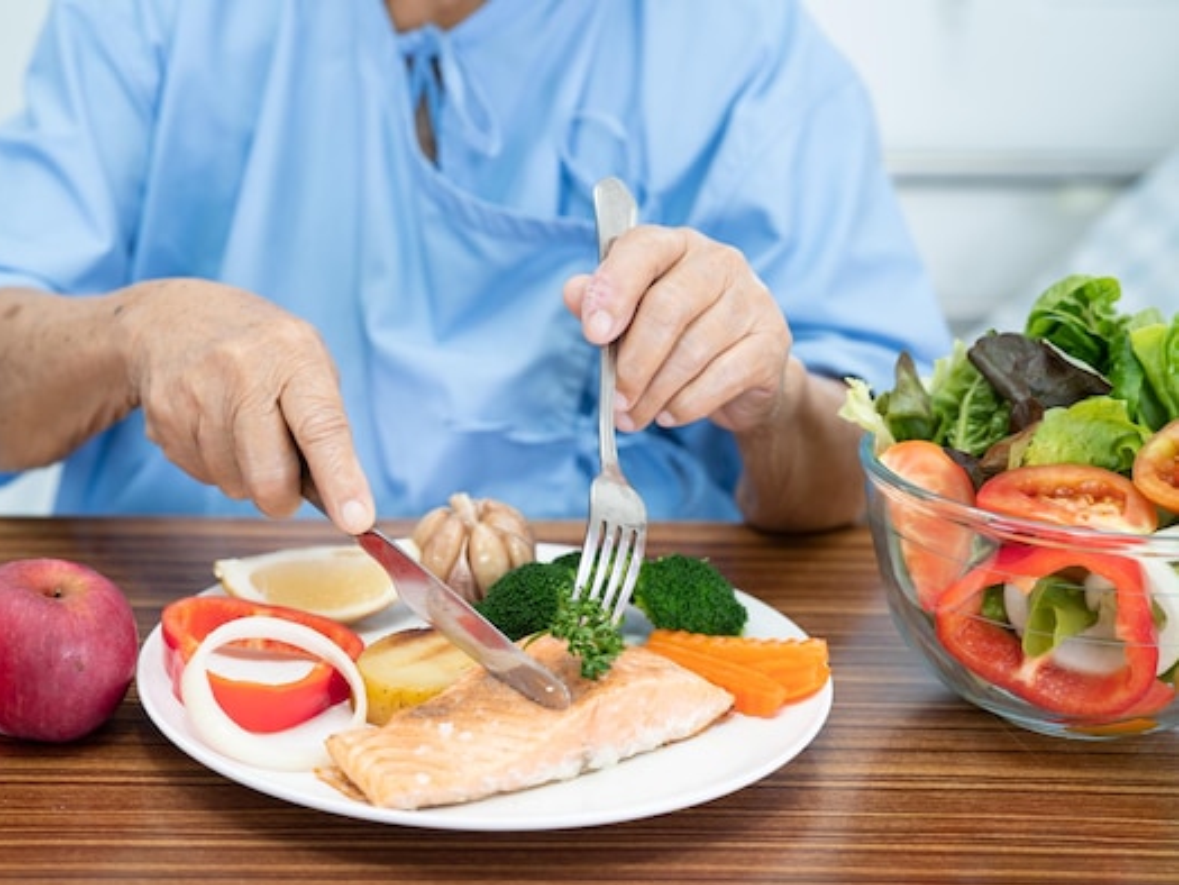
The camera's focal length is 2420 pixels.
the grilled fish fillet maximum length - 5.8 inches
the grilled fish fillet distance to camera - 33.9 inches
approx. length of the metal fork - 7.2 inches
